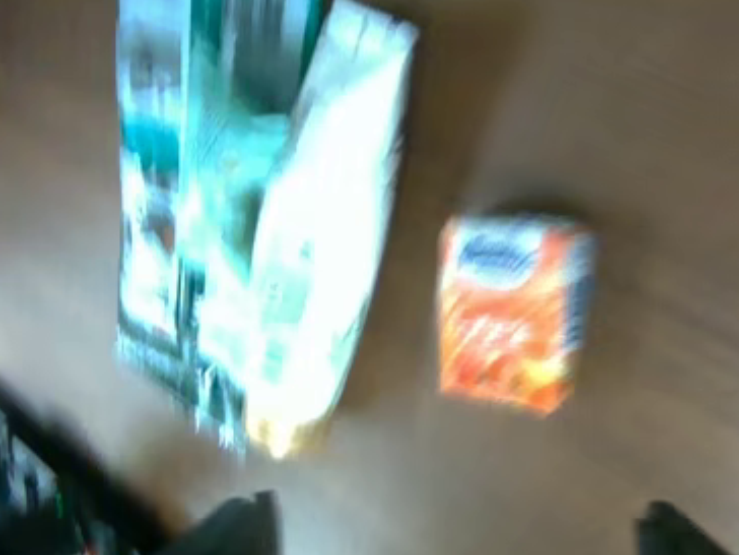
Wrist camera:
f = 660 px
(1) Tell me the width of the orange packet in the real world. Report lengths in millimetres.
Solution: 59 millimeters.
